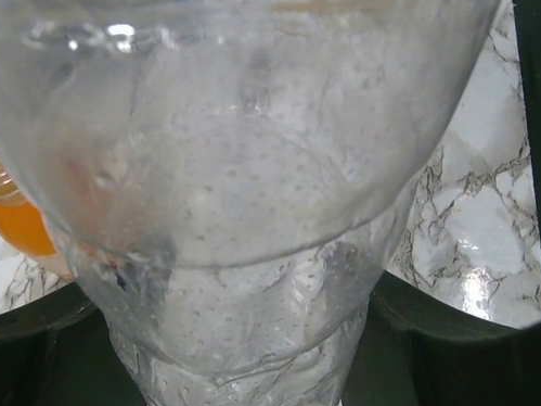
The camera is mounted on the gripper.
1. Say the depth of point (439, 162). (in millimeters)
288 mm
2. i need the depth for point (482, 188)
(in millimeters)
273 mm
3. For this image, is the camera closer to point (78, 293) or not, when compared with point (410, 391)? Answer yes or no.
No
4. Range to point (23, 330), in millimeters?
67 mm
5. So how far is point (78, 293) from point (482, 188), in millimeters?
256 mm
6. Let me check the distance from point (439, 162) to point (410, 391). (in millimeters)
251 mm
